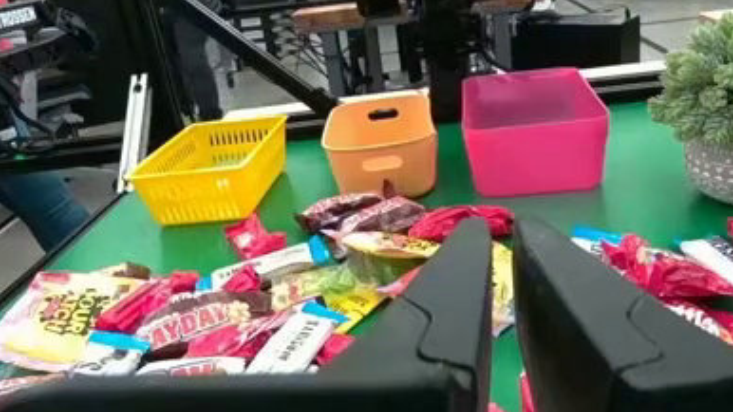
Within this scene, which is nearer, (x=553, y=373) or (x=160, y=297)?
(x=553, y=373)

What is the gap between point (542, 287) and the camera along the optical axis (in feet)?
0.277

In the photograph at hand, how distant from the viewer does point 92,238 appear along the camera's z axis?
0.605 metres

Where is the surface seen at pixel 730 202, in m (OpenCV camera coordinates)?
(0.281, -0.002, 0.450)

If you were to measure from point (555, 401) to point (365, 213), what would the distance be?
0.445 m

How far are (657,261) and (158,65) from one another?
66.0 cm

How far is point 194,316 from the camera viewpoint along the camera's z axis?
16.13 inches

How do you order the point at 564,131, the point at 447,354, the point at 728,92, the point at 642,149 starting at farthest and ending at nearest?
the point at 642,149
the point at 564,131
the point at 728,92
the point at 447,354

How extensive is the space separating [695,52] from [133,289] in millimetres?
446

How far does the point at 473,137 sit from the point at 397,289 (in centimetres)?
16.8

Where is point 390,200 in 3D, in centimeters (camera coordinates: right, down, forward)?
(2.2, -0.6, 54.1)

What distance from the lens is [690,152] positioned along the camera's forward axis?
460mm

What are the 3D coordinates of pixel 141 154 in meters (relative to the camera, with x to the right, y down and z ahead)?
(-0.258, -0.061, 0.745)

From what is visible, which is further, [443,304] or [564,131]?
[564,131]

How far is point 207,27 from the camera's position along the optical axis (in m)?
0.802

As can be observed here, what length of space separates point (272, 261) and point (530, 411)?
23.4 cm

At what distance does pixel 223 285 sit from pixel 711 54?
1.285 feet

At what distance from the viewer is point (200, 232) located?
57.7 centimetres

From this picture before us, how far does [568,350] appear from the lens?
0.076 m

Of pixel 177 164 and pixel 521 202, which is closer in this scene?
pixel 521 202

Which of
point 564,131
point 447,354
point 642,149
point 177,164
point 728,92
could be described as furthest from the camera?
point 177,164

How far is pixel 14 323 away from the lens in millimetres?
441

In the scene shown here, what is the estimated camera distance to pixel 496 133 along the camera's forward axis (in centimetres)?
51.2
